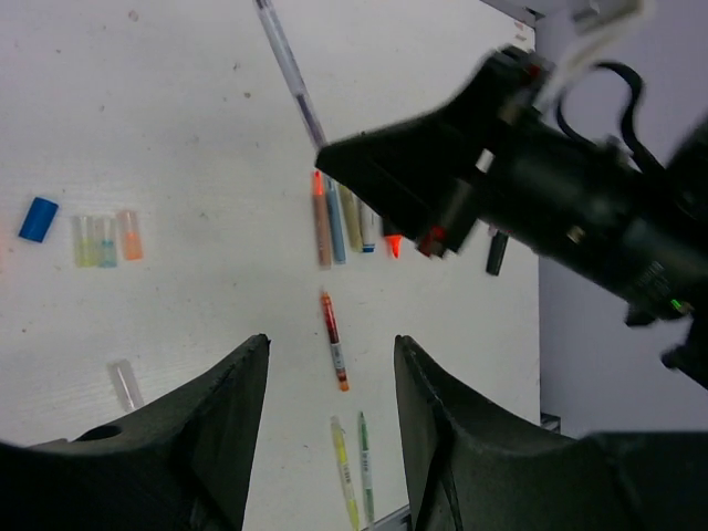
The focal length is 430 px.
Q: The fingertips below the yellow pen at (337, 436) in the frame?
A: no
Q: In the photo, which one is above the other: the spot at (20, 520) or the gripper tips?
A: the gripper tips
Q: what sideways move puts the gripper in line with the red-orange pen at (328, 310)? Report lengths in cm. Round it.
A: 3 to the left
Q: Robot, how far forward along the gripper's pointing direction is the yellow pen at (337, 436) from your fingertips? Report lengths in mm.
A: 104
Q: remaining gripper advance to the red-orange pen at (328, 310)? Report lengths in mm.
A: 200
